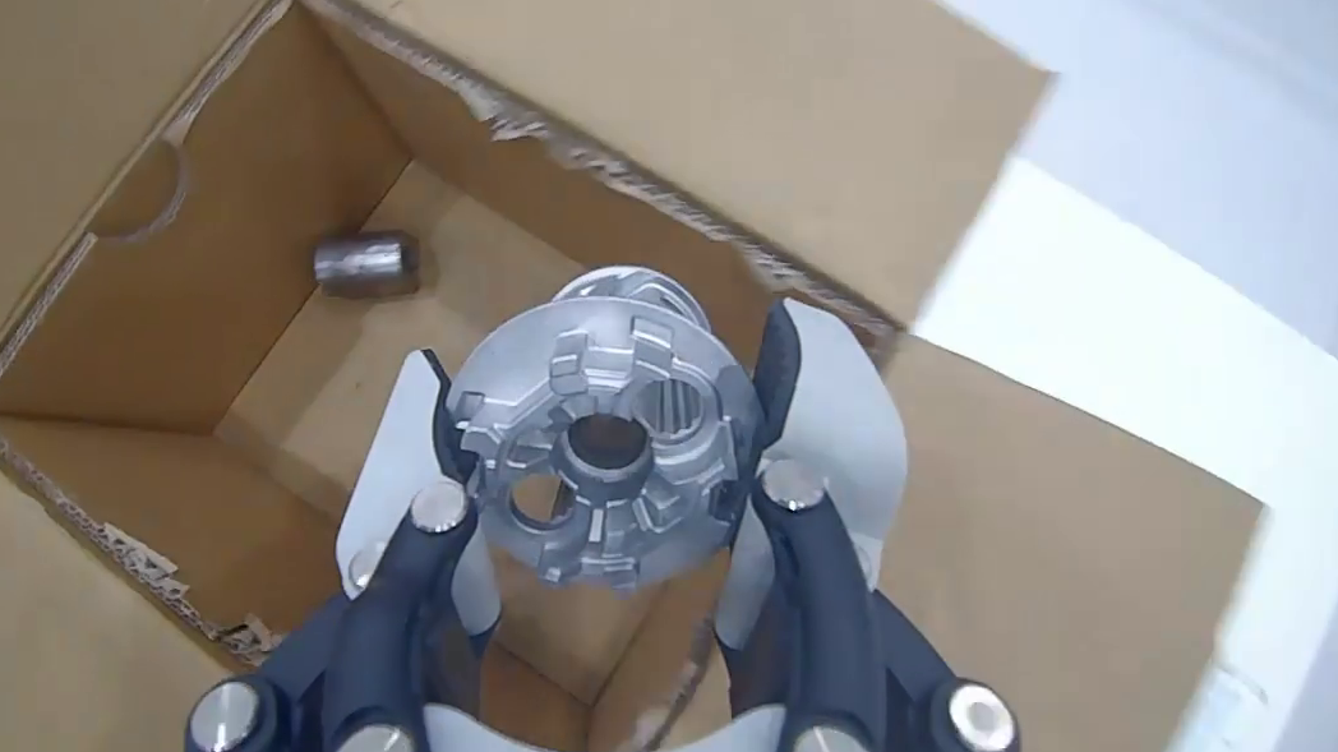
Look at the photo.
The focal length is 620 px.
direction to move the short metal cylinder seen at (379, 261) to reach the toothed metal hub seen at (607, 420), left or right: right
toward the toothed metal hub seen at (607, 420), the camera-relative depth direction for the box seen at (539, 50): closer
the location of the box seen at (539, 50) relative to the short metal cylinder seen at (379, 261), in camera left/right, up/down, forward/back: 11 cm right, 7 cm up and 12 cm back
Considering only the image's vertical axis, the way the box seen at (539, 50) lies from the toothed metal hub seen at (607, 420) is up.
